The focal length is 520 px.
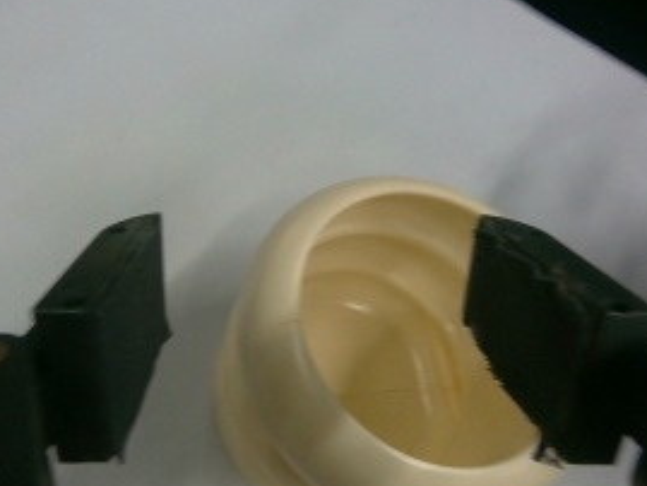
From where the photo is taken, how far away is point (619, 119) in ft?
1.244

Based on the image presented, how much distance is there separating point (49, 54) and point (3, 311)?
0.488 feet

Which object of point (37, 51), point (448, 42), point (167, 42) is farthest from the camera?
point (448, 42)

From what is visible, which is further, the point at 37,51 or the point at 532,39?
the point at 532,39

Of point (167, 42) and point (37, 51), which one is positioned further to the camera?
point (167, 42)

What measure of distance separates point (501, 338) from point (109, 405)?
0.066 metres

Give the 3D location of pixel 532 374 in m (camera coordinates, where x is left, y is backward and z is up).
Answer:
(-0.033, -0.087, -0.021)

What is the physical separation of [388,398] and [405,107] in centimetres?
17.9

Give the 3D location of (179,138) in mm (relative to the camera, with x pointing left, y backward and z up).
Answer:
(76, -268, 55)

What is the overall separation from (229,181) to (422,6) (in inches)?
8.54

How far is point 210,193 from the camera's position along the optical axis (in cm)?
25.8

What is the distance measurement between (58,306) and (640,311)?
0.253 ft

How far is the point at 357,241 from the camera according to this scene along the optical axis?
186mm

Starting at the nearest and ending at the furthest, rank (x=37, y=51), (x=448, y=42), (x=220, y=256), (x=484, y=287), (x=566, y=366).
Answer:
(x=566, y=366) → (x=484, y=287) → (x=220, y=256) → (x=37, y=51) → (x=448, y=42)

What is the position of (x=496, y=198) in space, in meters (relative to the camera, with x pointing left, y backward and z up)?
(-0.098, -0.311, 0.026)

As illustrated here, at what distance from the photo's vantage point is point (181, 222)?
0.245 m

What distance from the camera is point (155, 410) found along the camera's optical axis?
203 millimetres

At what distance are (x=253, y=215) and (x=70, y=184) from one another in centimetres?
8.9

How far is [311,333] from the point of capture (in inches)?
9.22

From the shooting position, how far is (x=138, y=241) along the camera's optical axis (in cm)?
8.7

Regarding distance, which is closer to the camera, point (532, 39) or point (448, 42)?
point (448, 42)

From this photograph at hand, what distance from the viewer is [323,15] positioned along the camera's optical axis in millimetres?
346

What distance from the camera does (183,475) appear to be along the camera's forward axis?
19.6 cm
